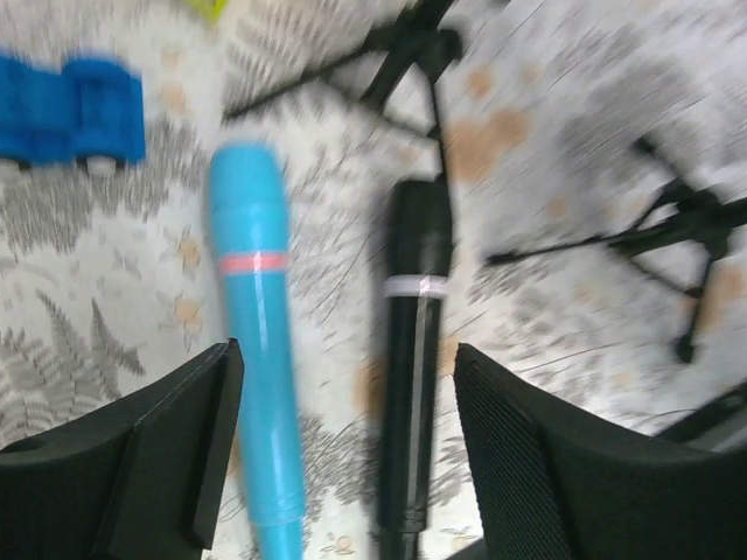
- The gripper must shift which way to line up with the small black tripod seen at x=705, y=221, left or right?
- Right.
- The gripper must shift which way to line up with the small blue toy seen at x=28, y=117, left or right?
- Left.
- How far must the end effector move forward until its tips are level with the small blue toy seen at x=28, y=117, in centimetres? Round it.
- About 14 cm.
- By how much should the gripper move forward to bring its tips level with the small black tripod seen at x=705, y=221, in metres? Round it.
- About 0.12 m.
